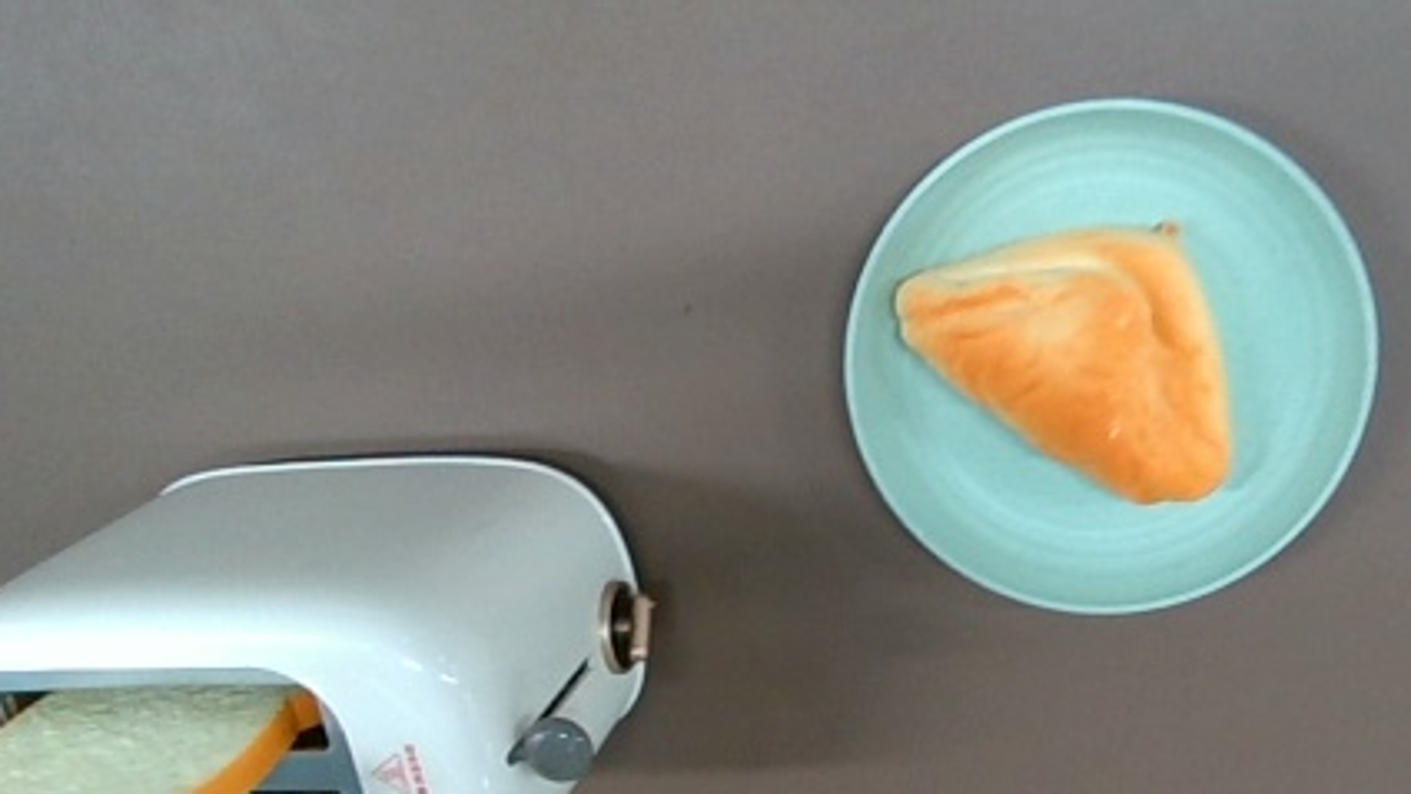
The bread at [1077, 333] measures 93 millimeters across.
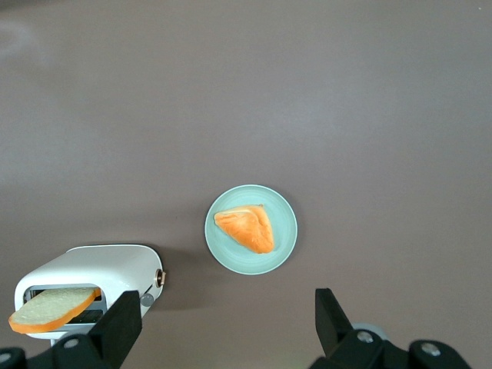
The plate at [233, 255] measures 202 millimeters across.
